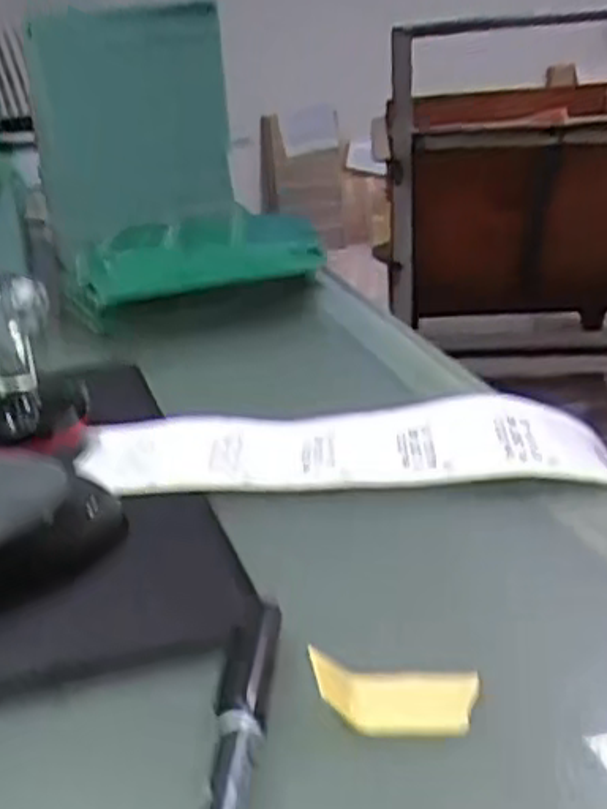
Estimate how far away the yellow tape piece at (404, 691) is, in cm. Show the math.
Edges: (310, 663), (479, 692)
Physical size ≈ 4.4 cm
Size in pixels = sqrt((479 - 310)^2 + (692 - 663)^2) = 171 px
Focal length ≈ 950 px
Distance from the camera = focal length * physical size / size in pixels = 950 * 4.4 / 171 = 24.4 cm
